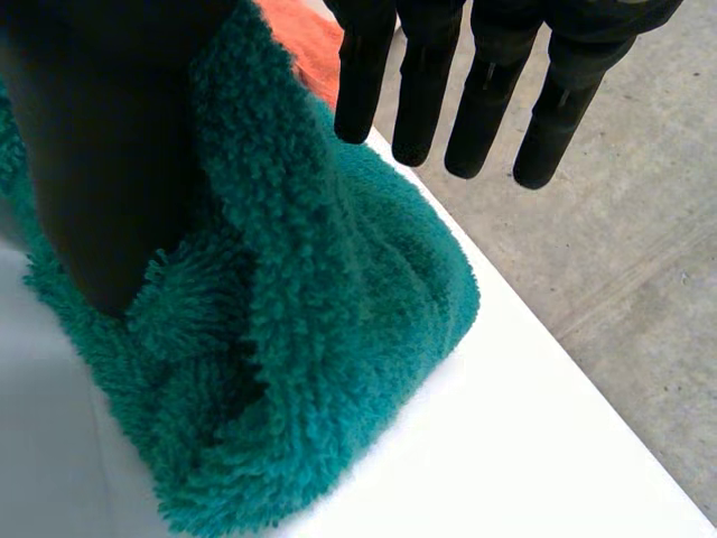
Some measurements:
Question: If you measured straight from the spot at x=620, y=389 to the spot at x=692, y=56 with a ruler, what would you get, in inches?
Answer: That's roughly 15.5 inches.

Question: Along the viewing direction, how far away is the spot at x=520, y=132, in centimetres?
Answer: The camera is 62.1 centimetres from the spot at x=520, y=132.

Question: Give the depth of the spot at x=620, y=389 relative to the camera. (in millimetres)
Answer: It's 496 millimetres away.

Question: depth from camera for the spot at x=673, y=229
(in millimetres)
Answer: Estimated at 491 millimetres.

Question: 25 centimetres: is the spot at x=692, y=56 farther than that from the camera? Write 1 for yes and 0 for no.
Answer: 1

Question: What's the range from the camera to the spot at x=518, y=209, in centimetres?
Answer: It's 60.4 centimetres away.

